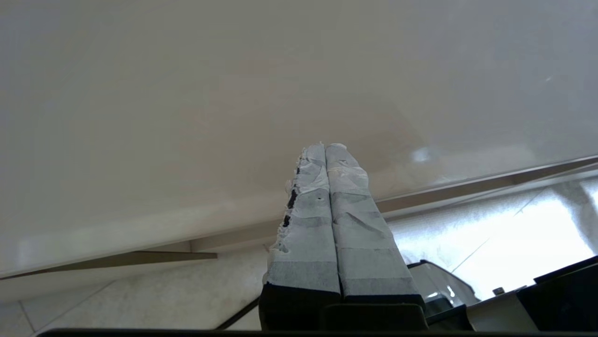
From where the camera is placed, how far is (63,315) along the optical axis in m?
0.860

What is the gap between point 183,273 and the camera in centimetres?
90.1

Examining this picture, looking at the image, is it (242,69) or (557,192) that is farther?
(557,192)

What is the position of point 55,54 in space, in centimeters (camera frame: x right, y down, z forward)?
(-16.7, -8.1, 20.5)

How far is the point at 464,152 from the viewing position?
0.224 meters

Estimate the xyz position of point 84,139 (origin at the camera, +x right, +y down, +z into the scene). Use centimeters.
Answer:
(-13.8, -2.1, 19.3)

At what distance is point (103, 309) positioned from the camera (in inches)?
33.81

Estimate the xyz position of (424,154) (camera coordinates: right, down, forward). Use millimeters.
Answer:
(91, -14, 220)

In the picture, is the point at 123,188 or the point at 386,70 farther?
the point at 386,70

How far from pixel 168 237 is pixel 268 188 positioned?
6.8cm

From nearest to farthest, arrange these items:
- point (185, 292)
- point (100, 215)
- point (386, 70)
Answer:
point (100, 215)
point (386, 70)
point (185, 292)

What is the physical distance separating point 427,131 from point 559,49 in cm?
15.4

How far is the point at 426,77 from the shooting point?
0.778 ft

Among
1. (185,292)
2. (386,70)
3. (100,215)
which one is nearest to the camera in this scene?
(100,215)

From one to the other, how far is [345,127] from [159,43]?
14.7 cm

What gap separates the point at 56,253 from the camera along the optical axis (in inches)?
6.85

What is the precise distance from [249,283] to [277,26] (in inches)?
31.66

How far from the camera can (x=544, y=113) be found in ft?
0.789

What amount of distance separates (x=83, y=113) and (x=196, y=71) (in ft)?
0.256

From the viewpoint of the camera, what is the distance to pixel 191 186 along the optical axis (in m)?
0.193

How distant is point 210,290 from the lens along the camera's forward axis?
2.899 feet

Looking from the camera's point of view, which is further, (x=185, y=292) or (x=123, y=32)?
(x=185, y=292)

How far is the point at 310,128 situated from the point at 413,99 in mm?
84
